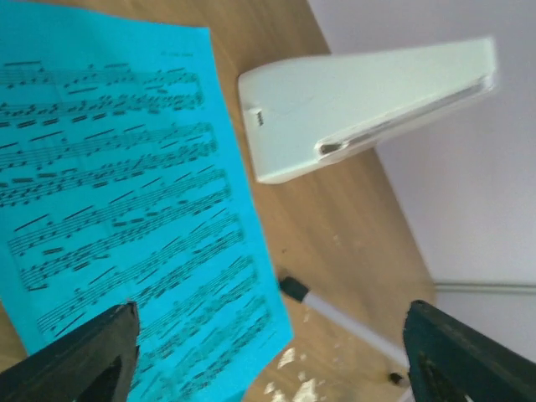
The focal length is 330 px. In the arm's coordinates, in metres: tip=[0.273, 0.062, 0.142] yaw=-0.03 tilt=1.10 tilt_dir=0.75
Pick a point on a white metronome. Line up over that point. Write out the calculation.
White metronome: pixel (360, 105)
Going straight down, the gripper lands at: (68, 307)
Offset right in the picture ≈ 0.150 m
Offset up in the picture ≈ 0.145 m
Picture right, in the arm's axes = (cos(yaw), sin(yaw)) = (cos(-0.03), sin(-0.03)) = (1.000, -0.030)
Picture up, in the arm's axes = (-sin(yaw), cos(yaw)) = (0.030, 1.000)
Move = offset right * picture right + offset up * picture up = 0.150 * (1.000, -0.030) + 0.145 * (0.030, 1.000) = (0.154, 0.140) m
New position = tip + move = (0.273, 0.062) + (0.154, 0.140) = (0.427, 0.202) m
Distance to move = sqrt(0.154^2 + 0.140^2) = 0.208 m
Lined up before the move (within 0.02 m)? 0.208 >= 0.02, so no
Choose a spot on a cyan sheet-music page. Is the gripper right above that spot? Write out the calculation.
Cyan sheet-music page: pixel (118, 209)
Going straight down, the gripper lands at: (68, 307)
Offset right in the picture ≈ 0.021 m
Offset up in the picture ≈ 0.056 m
Picture right, in the arm's axes = (cos(yaw), sin(yaw)) = (cos(-0.03), sin(-0.03)) = (1.000, -0.030)
Picture up, in the arm's axes = (-sin(yaw), cos(yaw)) = (0.030, 1.000)
Move = offset right * picture right + offset up * picture up = 0.021 * (1.000, -0.030) + 0.056 * (0.030, 1.000) = (0.023, 0.055) m
New position = tip + move = (0.273, 0.062) + (0.023, 0.055) = (0.296, 0.117) m
Distance to move = sqrt(0.023^2 + 0.055^2) = 0.060 m
Lined up (within 0.02 m)? 0.060 >= 0.02, so no
